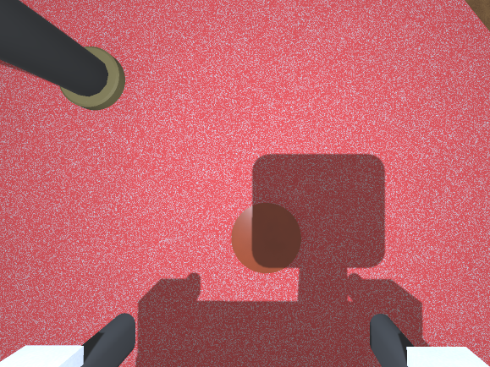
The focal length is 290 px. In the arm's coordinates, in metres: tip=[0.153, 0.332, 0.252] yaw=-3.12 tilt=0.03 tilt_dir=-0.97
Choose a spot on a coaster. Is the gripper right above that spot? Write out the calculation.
Coaster: at (266, 238)
Where the gripper would land: (269, 238)
Error right in the picture: about -0.006 m
Error up in the picture: about 0.000 m
Picture right, in the arm's axes = (cos(yaw), sin(yaw)) = (cos(-3.12), sin(-3.12)) = (-1.000, -0.022)
Picture up, in the arm's axes = (-sin(yaw), cos(yaw)) = (0.022, -1.000)
Move = error right * picture right + error up * picture up = -0.006 * (-1.000, -0.022) + 0.000 * (0.022, -1.000) = (0.006, 0.000) m
Goal = tip + move = (0.153, 0.332) + (0.006, 0.000) = (0.159, 0.332) m
Distance to move = sqrt(0.006^2 + 0.000^2) = 0.006 m
Lined up (within 0.02 m)? 0.006 < 0.02, so yes
